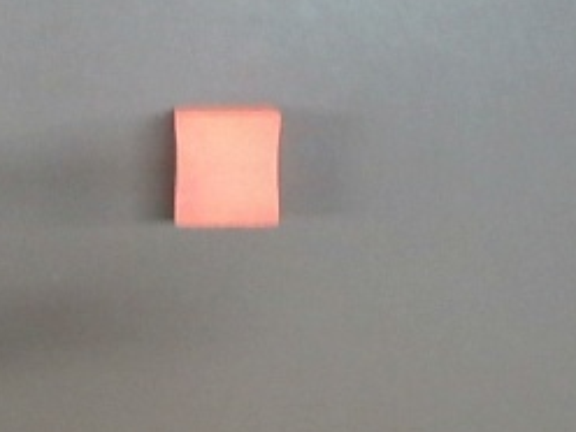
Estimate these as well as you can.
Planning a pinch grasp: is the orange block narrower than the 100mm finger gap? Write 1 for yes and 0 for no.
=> 1
